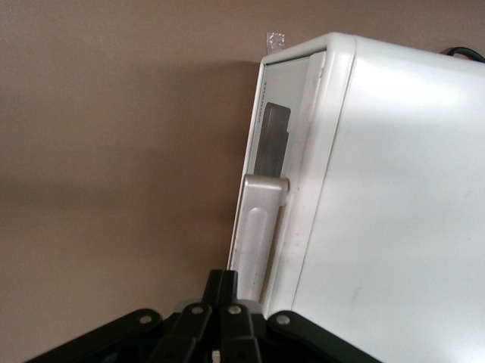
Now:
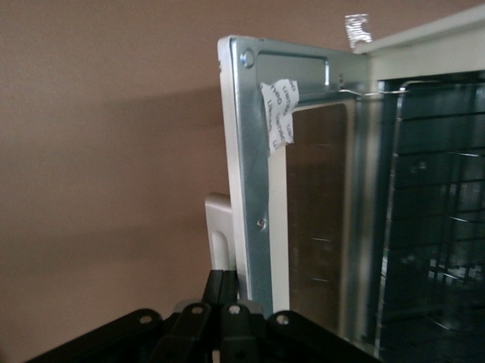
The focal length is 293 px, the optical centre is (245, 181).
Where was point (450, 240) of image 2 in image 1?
hidden
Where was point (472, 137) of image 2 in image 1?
hidden
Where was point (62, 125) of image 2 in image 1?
[13, 62]
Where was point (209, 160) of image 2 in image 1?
[137, 122]
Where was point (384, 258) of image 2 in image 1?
hidden
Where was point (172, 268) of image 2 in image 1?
[90, 206]
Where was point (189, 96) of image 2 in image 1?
[129, 65]
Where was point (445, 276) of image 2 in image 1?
hidden
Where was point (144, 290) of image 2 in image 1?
[62, 220]
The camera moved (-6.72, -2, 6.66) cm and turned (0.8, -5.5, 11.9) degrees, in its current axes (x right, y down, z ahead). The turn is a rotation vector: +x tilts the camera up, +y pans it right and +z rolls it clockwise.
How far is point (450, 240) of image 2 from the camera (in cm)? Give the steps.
Match in image 1: hidden, so can't triangulate
Estimated depth ≈ 25.4 cm
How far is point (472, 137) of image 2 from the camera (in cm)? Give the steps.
Match in image 1: hidden, so can't triangulate
Estimated depth ≈ 21.9 cm
